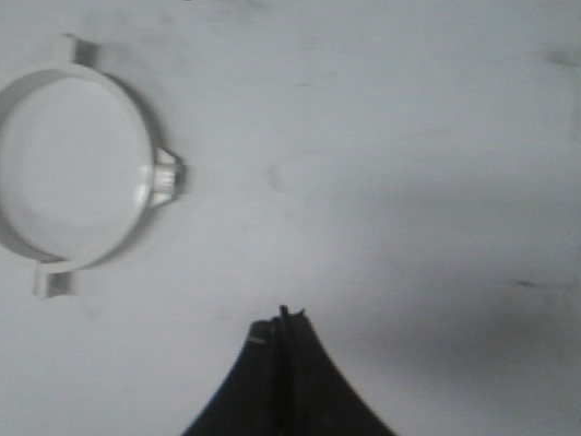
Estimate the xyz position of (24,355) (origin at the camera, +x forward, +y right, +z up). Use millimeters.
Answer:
(330, -164, -85)

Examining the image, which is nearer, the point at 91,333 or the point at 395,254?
the point at 395,254

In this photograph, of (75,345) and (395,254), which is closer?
(395,254)

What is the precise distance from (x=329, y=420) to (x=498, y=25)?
10.69 inches

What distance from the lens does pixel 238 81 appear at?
30.9 cm

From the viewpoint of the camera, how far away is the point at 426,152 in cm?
29.6

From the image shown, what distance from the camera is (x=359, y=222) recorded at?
0.989 feet

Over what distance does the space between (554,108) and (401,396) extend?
0.173m

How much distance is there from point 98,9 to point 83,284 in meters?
0.166

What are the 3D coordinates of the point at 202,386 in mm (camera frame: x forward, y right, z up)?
(314, -51, -98)

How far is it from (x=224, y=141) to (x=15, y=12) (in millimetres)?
155

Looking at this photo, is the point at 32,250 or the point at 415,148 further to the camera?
the point at 32,250

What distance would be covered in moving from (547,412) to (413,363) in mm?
72

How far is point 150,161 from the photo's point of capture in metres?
0.308

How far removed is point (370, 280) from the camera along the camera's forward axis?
0.301 m

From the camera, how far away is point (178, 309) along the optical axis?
315mm

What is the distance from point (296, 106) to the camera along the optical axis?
0.305 metres

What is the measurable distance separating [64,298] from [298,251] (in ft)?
0.481

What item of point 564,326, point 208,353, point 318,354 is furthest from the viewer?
point 208,353

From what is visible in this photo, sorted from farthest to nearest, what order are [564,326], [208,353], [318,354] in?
1. [208,353]
2. [564,326]
3. [318,354]

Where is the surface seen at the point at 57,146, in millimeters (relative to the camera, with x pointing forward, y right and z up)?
(325, -142, 43)

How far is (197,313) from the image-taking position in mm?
314

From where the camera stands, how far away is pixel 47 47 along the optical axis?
12.80 inches
